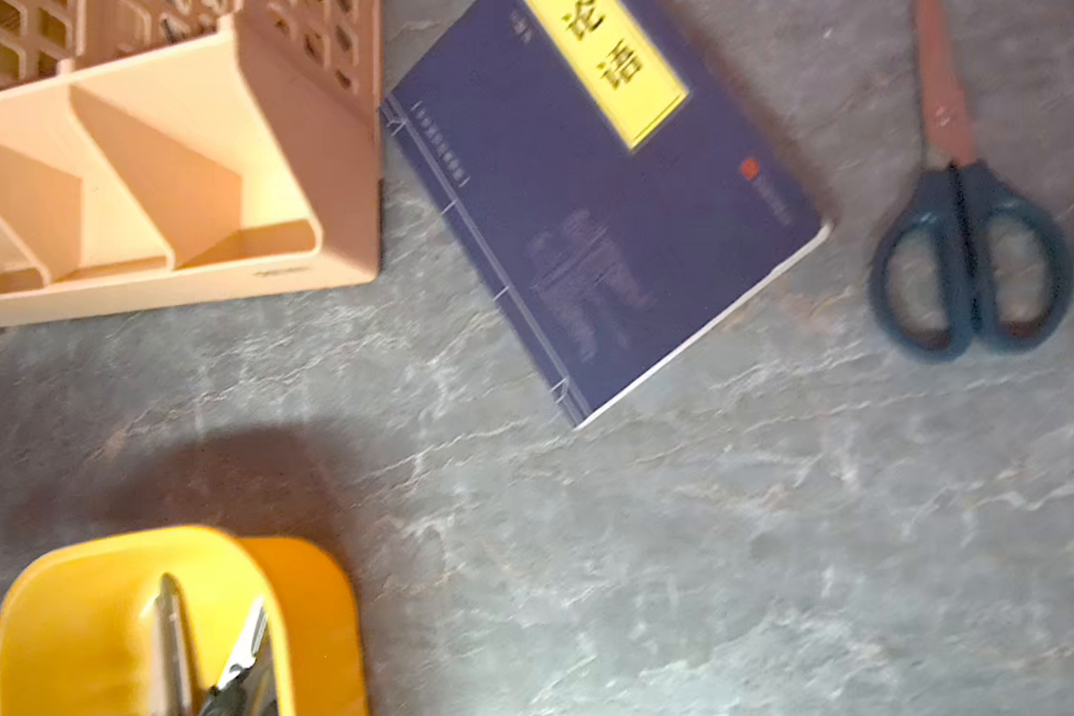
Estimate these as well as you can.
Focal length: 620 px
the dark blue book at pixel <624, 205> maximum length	18.5 centimeters
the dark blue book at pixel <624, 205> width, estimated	12.8 centimeters
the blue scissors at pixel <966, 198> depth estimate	23.4 centimeters
